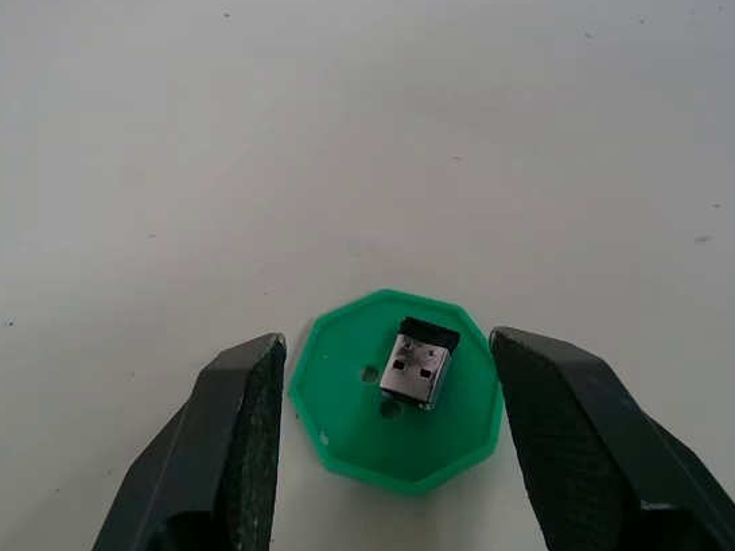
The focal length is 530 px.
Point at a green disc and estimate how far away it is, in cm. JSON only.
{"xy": [403, 449], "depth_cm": 11.2}
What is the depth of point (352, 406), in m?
0.119
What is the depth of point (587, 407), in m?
0.067
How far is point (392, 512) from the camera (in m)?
0.110
